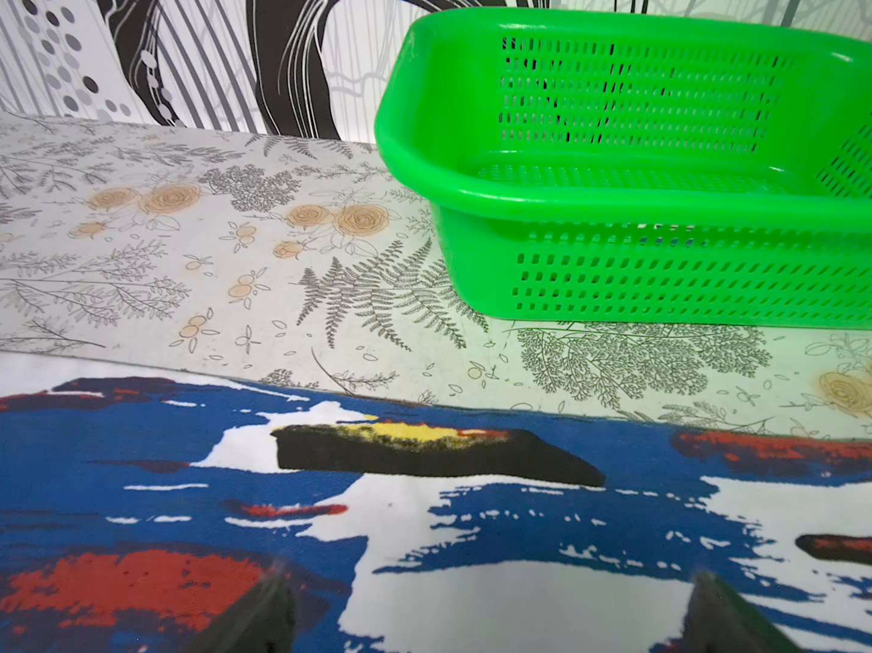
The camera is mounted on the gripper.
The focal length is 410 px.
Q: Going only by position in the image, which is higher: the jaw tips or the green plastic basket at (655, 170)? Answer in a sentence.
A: In the image, the green plastic basket at (655, 170) appears higher than the jaw tips.
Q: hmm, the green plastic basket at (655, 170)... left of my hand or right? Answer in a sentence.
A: For alignment with the green plastic basket at (655, 170), the direction of travel is right.
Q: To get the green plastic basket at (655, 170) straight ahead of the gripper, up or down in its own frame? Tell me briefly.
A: It's up in the gripper's frame.
